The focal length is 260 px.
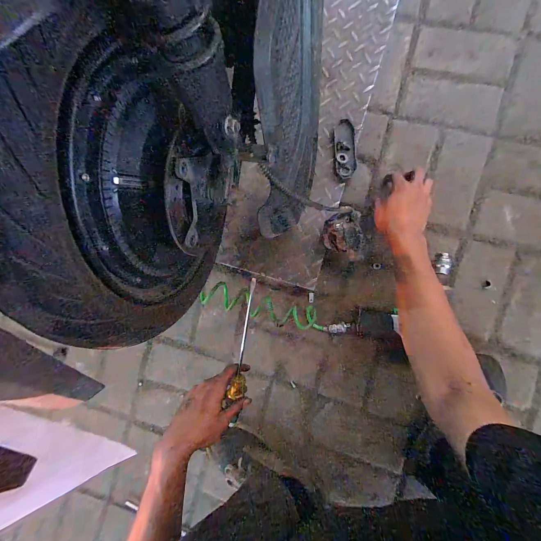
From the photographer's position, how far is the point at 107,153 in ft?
0.803

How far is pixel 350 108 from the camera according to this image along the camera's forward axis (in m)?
0.586

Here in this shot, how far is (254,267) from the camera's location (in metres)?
0.601

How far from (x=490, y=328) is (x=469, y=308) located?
56mm

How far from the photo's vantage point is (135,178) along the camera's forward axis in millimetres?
278

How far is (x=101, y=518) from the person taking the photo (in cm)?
66.8

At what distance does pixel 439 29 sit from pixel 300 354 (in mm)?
774

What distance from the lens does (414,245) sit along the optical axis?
1.447 ft

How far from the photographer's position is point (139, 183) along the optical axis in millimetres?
283

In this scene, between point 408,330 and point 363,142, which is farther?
point 363,142

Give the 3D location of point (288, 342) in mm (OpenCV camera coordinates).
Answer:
(43, 170, 617)

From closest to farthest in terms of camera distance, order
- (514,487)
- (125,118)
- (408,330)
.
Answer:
(125,118) → (514,487) → (408,330)

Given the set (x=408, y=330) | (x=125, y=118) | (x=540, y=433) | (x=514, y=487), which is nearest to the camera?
(x=125, y=118)

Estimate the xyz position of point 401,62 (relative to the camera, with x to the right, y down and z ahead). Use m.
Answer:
(0.289, -0.458, 0.577)

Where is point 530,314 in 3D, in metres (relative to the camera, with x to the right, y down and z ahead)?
(0.533, 0.089, 0.538)

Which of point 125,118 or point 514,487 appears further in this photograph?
point 514,487

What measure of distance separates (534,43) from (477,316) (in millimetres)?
579

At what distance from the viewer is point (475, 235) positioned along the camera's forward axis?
554 mm

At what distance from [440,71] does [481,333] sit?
56.5 centimetres

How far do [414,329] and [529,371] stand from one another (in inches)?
13.33

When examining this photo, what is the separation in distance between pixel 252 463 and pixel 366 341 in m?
0.360

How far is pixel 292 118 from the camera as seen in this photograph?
348 millimetres

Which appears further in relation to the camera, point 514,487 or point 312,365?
point 312,365
